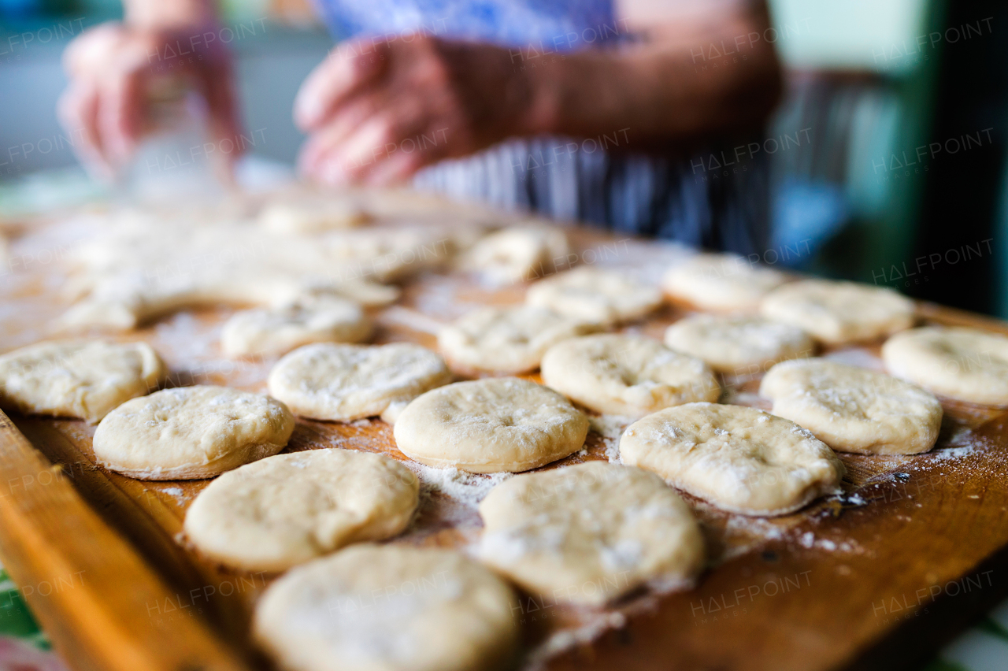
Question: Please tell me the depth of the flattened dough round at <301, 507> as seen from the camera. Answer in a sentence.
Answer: The flattened dough round at <301, 507> lies at roughly 30 centimeters from the camera.

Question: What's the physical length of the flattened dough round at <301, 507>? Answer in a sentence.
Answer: The actual length of the flattened dough round at <301, 507> is close to 7 centimeters.

